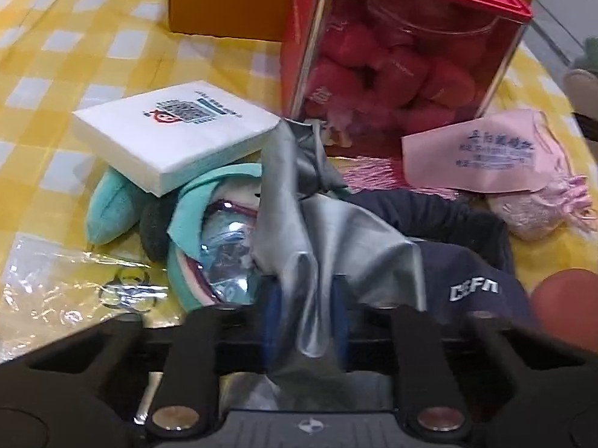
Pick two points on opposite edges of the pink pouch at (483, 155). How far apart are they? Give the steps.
True span ≈ 4.3 cm
Edges: (476, 119), (492, 194)
Apparent span = √((492 - 476)² + (194 - 119)²) = 77 px
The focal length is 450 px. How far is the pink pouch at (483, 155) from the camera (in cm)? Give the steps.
Depth = focal length · true span / apparent span = 450 · 4.3 / 77 = 25.1 cm
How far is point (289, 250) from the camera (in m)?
0.13
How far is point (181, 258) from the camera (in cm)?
17.1
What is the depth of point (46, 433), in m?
0.05
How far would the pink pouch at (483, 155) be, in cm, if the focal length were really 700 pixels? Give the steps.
Depth = focal length · true span / apparent span = 700 · 4.3 / 77 = 39.1 cm
